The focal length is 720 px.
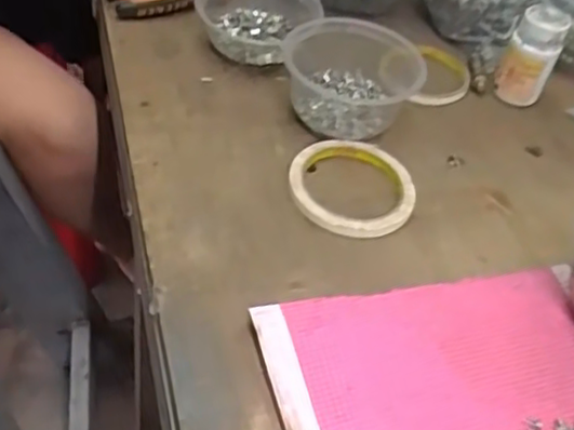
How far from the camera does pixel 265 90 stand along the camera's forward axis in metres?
0.639

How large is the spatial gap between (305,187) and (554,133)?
256mm

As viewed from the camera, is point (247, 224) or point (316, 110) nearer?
point (247, 224)

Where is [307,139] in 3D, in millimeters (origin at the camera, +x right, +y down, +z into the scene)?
(17, -62, 593)

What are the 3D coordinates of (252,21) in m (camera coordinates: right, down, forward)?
(-0.033, -0.185, 0.680)

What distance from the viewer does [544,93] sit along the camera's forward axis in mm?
688

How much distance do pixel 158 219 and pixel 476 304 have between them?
22.8 cm

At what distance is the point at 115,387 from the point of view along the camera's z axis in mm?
1184

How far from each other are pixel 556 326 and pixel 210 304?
23.2cm

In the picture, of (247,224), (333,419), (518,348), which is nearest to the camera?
(333,419)

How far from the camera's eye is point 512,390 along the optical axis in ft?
1.475

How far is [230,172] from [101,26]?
24.9cm

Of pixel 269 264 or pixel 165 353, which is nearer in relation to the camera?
pixel 165 353

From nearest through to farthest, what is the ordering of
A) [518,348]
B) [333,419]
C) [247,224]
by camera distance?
[333,419]
[518,348]
[247,224]

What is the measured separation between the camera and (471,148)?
2.051 feet

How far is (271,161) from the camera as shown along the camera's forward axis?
0.573m

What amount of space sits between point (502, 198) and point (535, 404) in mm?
193

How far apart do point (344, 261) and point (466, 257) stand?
91mm

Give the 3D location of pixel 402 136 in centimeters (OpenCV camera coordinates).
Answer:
(9.8, -6.7, 61.1)

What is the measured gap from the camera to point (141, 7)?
0.675 m

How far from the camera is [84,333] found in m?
1.073

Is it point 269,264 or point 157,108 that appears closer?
point 269,264

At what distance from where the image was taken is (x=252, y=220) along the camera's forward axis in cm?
52.1
